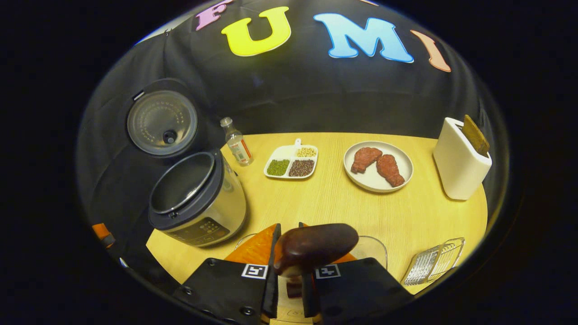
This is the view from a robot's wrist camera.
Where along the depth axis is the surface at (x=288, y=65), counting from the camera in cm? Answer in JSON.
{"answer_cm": 48.0}
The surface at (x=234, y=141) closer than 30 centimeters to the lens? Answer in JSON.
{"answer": false}
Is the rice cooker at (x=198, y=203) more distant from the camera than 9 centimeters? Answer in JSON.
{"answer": true}
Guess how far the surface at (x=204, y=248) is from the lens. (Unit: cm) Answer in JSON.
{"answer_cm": 28.3}
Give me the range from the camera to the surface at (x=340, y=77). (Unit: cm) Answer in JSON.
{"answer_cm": 48.2}
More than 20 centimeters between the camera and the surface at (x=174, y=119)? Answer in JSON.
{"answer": true}
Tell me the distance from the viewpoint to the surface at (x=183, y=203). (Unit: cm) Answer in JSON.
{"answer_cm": 19.0}
